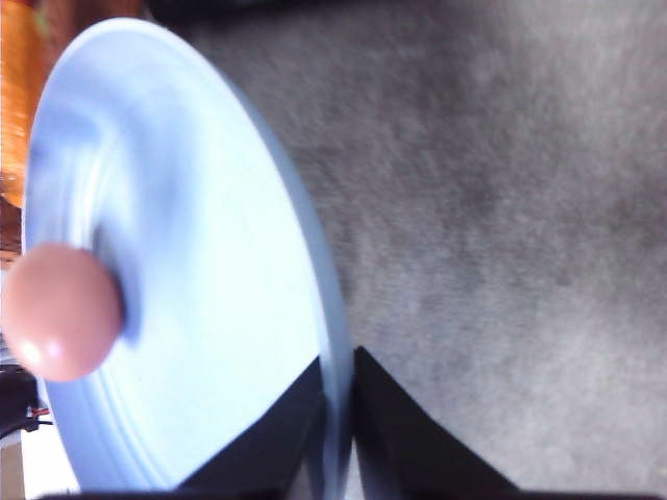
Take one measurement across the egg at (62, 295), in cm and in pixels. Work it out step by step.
True size: about 5.4 cm
Endpoints: (62, 244), (62, 380)
Size in pixels = 380 - 244 = 136 px
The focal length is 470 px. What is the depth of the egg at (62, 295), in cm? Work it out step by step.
Depth = focal length * true size / size in pixels = 470 * 5.4 / 136 = 18.7 cm
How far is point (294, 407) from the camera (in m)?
0.089
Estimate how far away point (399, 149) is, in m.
0.180
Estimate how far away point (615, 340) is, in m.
0.139
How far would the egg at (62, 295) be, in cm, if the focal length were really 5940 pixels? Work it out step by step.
Depth = focal length * true size / size in pixels = 5940 * 5.4 / 136 = 235.9 cm
